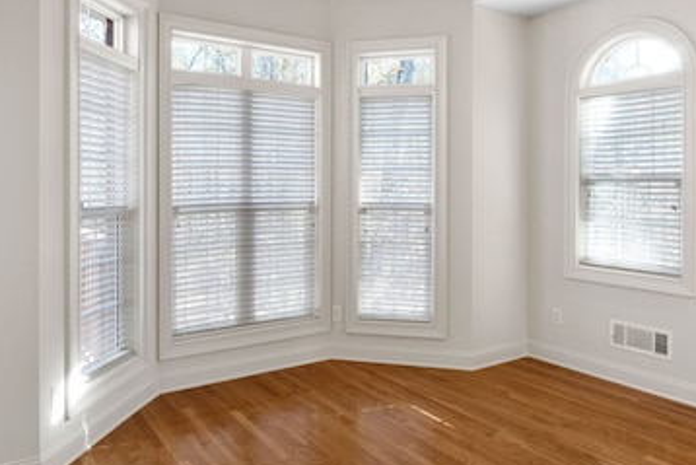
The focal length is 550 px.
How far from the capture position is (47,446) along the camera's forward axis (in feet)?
8.46

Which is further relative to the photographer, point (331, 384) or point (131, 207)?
point (331, 384)

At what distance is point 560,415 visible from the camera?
3.59 m

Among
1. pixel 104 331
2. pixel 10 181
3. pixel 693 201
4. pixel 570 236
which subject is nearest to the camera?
pixel 10 181

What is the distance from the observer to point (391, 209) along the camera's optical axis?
437 cm

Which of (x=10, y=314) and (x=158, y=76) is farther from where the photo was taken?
(x=158, y=76)

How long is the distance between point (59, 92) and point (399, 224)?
2663 mm

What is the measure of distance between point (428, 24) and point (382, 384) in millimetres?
2691

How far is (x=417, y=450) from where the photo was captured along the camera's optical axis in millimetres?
3040

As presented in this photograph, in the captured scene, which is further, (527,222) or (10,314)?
(527,222)

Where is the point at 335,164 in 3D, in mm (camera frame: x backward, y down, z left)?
(-4326, -551, 115)

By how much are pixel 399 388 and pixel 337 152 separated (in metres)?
1.79

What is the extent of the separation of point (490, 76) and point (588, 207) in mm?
1239

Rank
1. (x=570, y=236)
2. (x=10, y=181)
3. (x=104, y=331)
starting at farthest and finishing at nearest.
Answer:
(x=570, y=236)
(x=104, y=331)
(x=10, y=181)

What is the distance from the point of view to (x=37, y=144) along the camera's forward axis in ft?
7.83

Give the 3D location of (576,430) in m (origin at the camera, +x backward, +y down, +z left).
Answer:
(-3.37, 1.12, -1.29)

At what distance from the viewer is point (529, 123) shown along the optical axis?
4602mm

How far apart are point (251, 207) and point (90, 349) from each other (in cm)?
148

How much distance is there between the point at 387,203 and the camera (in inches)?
172

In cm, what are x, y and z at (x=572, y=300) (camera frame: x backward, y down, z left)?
(-445, 50, -170)

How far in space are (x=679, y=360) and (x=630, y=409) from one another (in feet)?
1.67

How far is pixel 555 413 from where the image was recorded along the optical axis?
3.61m

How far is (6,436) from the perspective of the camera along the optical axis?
2438 mm
